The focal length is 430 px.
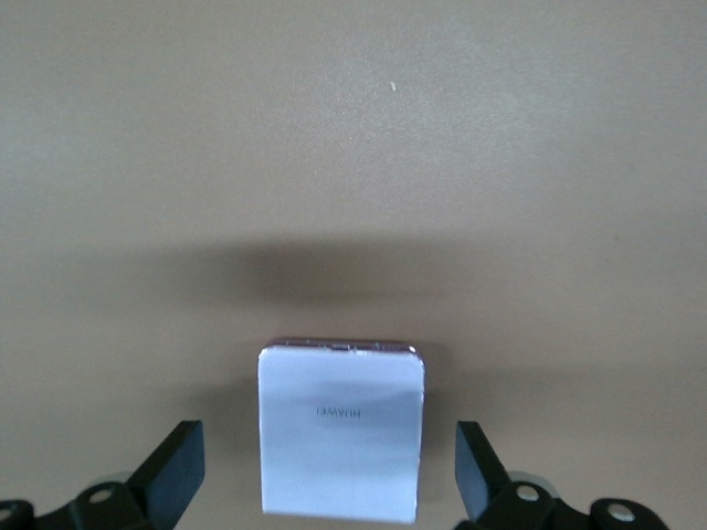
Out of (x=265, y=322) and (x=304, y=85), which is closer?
(x=304, y=85)

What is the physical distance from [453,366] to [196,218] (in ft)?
0.45

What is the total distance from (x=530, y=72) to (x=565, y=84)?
0.01 meters

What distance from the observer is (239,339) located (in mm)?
203

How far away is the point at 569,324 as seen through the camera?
0.20 meters

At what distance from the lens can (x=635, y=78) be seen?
17.7 cm

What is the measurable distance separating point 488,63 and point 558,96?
0.03 meters

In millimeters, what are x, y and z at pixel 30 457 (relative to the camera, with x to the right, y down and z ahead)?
(-166, 96, 216)

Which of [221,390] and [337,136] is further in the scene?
[221,390]

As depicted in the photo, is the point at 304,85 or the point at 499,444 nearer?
the point at 304,85

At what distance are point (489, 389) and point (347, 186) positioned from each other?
11.7 cm

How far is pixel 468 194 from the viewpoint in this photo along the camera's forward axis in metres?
0.19

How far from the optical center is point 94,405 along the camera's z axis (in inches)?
8.27

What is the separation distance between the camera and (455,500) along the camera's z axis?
216 mm

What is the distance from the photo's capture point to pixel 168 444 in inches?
5.10

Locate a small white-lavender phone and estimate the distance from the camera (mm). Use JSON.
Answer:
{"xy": [344, 432], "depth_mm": 192}

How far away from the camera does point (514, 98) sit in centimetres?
17.9

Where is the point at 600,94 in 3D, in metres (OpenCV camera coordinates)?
(0.102, -0.074, 0.178)
